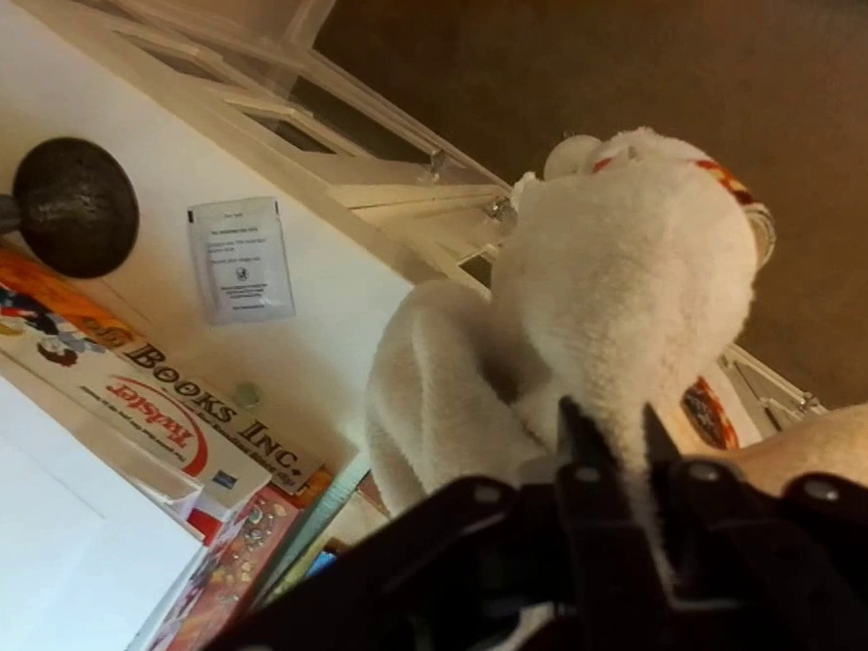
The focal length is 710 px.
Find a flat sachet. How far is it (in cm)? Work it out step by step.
Pixel: (242, 262)
Endpoints: (230, 200), (249, 323)
Apparent span = sqrt((249 - 230)**2 + (323 - 200)**2) = 124 px
Actual span ~ 8.1 cm
Distance = focal length * actual span / apparent span = 710 * 8.1 / 124 = 46.4 cm
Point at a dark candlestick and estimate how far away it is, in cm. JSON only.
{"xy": [78, 206], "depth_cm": 47.1}
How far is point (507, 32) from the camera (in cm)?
140.5
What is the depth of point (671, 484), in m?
0.126
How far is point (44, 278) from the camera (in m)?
0.465
